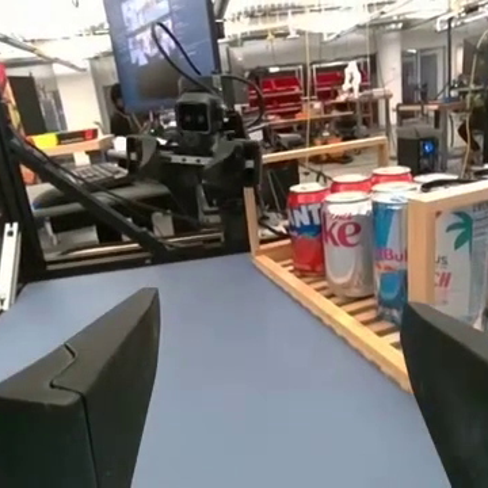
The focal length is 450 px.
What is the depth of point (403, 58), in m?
5.062
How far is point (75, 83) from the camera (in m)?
4.520
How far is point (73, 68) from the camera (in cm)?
447.4
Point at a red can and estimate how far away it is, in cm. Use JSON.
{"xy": [307, 195], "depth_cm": 60.0}
